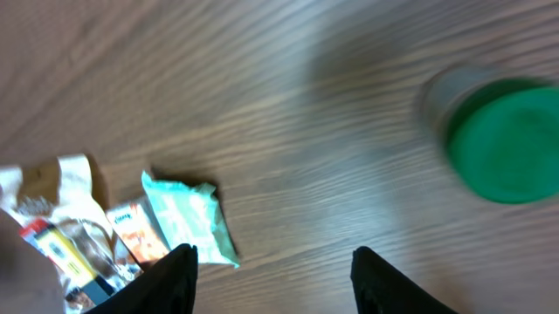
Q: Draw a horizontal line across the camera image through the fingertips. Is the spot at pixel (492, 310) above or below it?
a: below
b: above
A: a
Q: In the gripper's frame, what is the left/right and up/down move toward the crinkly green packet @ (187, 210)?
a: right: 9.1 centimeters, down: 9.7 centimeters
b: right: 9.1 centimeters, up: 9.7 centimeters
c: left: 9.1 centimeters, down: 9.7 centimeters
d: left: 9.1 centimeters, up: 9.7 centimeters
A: c
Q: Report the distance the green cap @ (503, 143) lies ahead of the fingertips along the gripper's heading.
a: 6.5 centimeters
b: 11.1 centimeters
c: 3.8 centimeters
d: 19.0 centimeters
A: a
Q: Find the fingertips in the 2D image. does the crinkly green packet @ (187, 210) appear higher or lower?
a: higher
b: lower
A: a
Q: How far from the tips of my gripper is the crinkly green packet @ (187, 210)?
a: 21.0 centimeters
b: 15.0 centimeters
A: a
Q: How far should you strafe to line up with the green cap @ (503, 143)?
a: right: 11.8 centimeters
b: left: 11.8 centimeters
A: a
